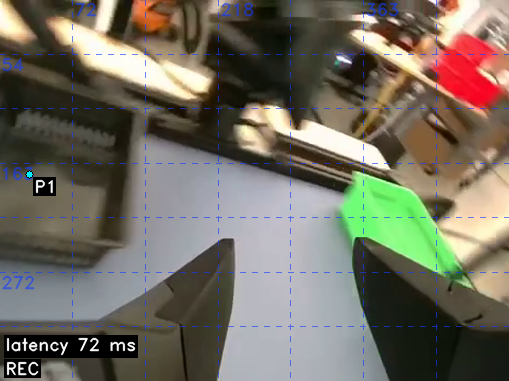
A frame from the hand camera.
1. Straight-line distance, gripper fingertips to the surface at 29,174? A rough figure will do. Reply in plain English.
Looks like 24 cm.
